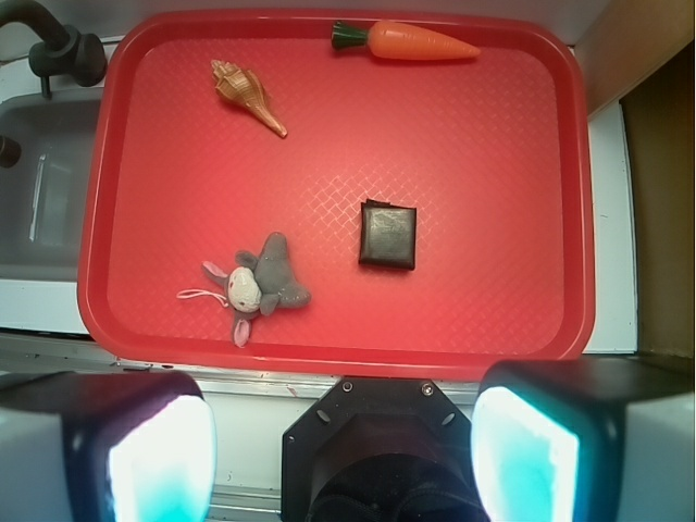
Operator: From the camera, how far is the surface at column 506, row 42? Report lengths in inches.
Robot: The estimated depth of the surface at column 506, row 42 from the camera is 12.0 inches.
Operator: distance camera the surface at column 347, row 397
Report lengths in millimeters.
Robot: Relative to the camera, the surface at column 347, row 397 sits at a depth of 274 millimeters.
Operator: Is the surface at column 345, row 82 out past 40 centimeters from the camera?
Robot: No.
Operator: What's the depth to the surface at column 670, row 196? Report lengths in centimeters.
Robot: The distance between the lens and the surface at column 670, row 196 is 26.6 centimeters.
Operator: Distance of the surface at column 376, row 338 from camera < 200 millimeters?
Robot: No.
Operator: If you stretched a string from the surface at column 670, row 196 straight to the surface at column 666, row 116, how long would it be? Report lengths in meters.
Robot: The vector from the surface at column 670, row 196 to the surface at column 666, row 116 has a length of 0.066 meters.
